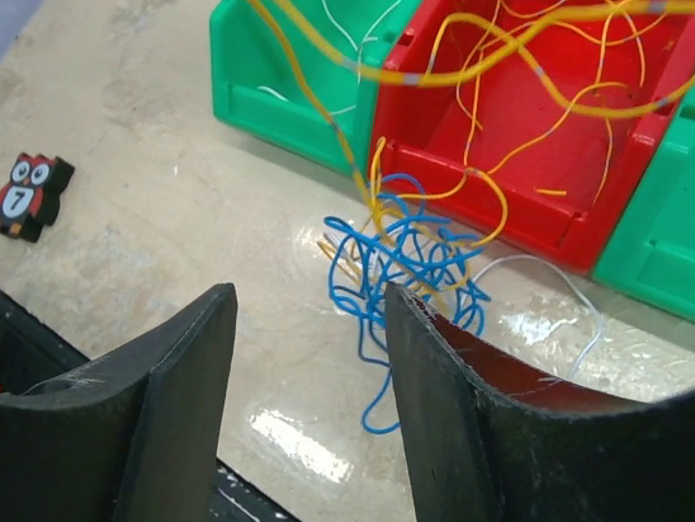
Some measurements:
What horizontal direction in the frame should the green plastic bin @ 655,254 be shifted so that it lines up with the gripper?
left
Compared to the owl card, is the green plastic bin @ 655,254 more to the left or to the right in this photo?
right
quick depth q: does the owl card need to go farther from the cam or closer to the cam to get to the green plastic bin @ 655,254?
closer
